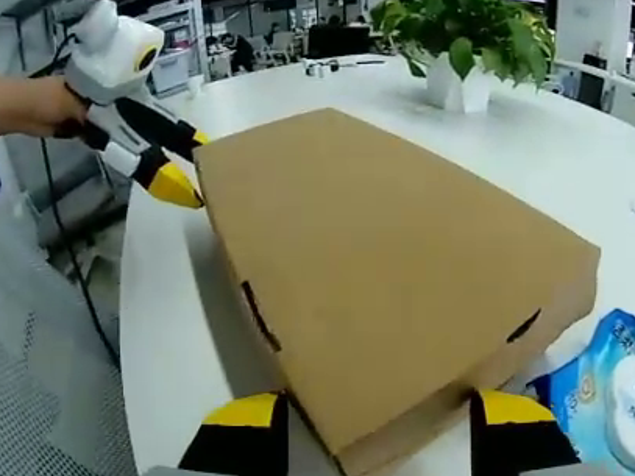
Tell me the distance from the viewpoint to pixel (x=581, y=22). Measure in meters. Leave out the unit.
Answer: 2.946
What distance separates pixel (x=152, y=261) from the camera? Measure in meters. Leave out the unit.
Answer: 0.320
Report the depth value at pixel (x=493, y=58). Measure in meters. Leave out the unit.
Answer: 0.456
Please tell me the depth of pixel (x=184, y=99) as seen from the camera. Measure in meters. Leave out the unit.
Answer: 1.164
